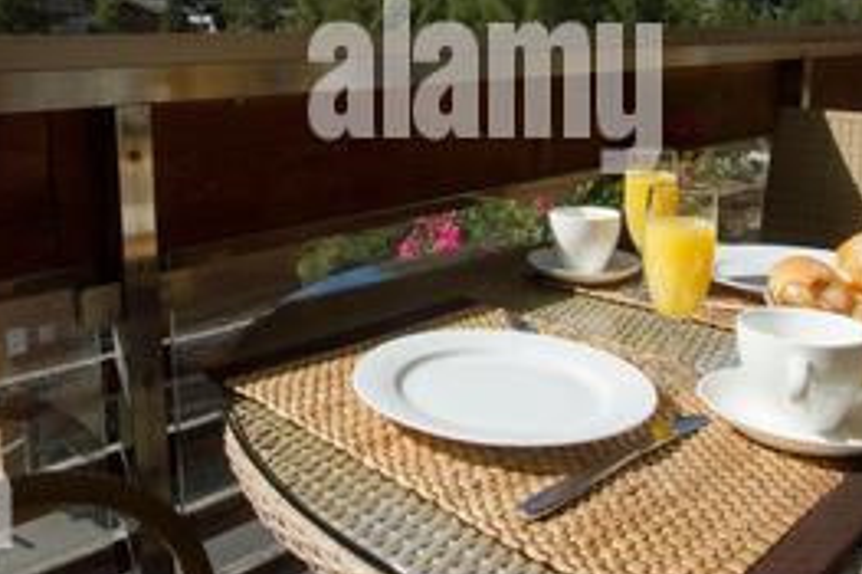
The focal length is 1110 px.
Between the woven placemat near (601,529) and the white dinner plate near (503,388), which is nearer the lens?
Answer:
The woven placemat, I think.
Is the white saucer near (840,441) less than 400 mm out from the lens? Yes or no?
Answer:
No
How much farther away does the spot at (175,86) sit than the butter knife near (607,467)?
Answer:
It's 387 mm deeper.
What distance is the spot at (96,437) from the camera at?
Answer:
I'd estimate 1160 mm.
